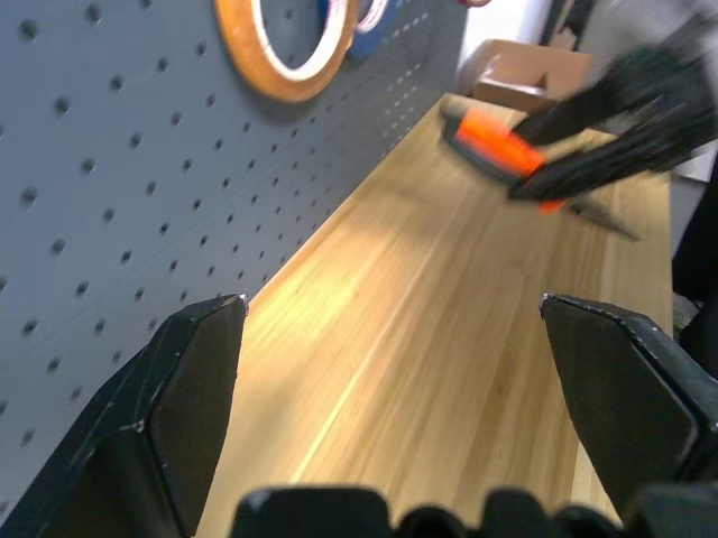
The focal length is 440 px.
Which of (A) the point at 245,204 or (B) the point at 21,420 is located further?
(A) the point at 245,204

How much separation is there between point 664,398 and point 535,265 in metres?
0.327

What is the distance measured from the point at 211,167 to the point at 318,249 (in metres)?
0.143

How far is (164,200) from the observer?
0.216 meters

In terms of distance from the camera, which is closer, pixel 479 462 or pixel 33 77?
pixel 33 77

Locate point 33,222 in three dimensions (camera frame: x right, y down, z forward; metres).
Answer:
(-0.121, -0.019, 0.162)

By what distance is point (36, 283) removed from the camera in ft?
0.566

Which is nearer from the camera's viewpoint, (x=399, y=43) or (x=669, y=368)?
(x=669, y=368)

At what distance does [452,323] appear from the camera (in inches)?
12.74

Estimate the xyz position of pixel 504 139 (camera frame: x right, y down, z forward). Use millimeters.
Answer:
(76, -70, 230)

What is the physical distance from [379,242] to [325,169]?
0.076 meters

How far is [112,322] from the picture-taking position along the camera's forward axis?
214mm

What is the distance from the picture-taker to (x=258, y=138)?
26.3 cm

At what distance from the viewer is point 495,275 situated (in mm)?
363

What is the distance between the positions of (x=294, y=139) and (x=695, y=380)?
27.3 centimetres

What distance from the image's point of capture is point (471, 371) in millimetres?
295

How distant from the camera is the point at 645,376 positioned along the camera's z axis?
0.070m

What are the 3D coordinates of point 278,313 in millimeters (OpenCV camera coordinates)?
(-57, 29, 317)

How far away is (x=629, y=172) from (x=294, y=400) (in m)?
0.224

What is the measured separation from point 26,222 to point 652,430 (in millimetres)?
196

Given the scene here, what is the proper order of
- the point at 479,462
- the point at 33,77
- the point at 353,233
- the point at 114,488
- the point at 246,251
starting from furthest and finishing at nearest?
the point at 353,233 → the point at 246,251 → the point at 479,462 → the point at 33,77 → the point at 114,488

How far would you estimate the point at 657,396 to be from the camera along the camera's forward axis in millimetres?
67

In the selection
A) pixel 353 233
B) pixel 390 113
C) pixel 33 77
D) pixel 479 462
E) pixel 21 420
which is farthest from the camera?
pixel 390 113
